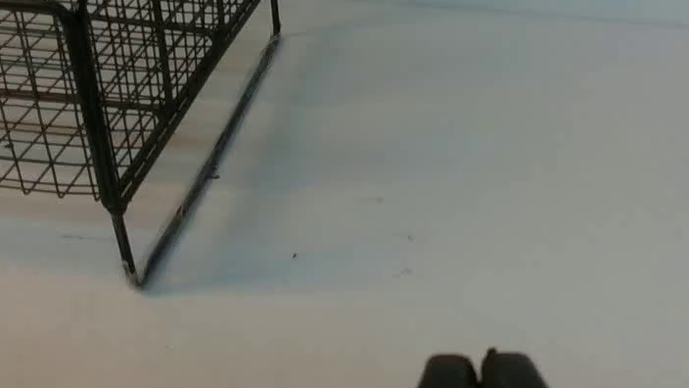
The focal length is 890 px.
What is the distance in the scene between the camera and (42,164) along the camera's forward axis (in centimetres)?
43.7

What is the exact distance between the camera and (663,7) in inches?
21.58

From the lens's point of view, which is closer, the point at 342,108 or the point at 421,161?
the point at 421,161

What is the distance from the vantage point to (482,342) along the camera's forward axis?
0.333 metres

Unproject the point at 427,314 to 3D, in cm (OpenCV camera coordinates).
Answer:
(3.2, 4.7, 34.7)

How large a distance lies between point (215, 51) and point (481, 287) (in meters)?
0.179

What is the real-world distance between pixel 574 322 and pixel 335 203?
5.01 inches

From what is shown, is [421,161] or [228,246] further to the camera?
[421,161]

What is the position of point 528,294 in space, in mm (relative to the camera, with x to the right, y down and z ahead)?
(74, 41, 354)

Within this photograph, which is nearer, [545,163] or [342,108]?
[545,163]

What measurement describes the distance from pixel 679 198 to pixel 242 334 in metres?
0.211

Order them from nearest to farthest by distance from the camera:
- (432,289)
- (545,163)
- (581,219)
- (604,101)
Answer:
(432,289), (581,219), (545,163), (604,101)

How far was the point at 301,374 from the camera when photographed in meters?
0.325

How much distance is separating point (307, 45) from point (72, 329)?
25.3 cm

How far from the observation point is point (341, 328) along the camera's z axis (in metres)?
0.344

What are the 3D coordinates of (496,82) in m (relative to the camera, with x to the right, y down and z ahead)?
(0.087, -0.064, 0.501)

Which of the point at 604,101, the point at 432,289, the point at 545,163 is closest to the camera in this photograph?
the point at 432,289

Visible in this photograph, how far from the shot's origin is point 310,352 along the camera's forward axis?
33.4 centimetres

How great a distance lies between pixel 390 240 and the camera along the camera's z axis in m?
0.386

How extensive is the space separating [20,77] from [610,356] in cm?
35.6

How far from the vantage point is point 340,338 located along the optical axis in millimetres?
340

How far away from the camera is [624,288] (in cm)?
35.4

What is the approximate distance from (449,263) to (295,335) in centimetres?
7.4
